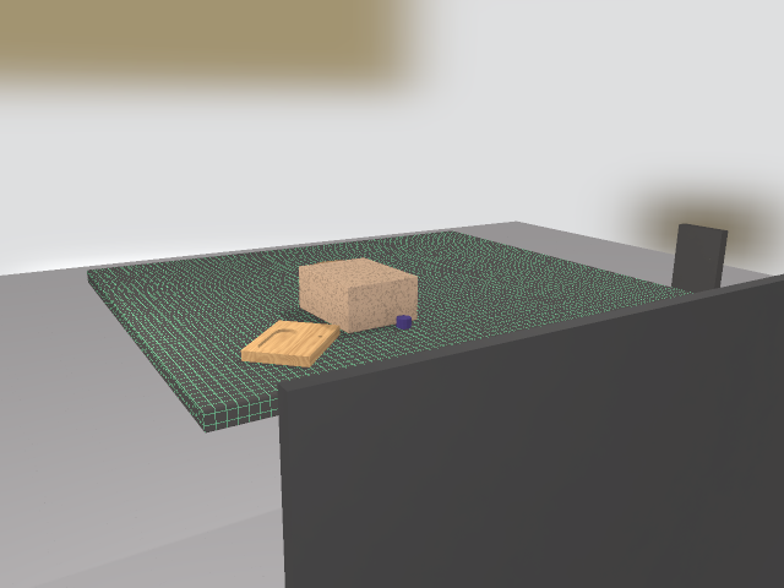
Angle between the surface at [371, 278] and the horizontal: 2°
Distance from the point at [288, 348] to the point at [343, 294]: 15cm
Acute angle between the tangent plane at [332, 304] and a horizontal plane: 90°
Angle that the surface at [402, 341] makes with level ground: 0°
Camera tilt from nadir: 75°
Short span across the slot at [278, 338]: 4cm
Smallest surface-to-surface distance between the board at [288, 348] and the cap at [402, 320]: 10cm
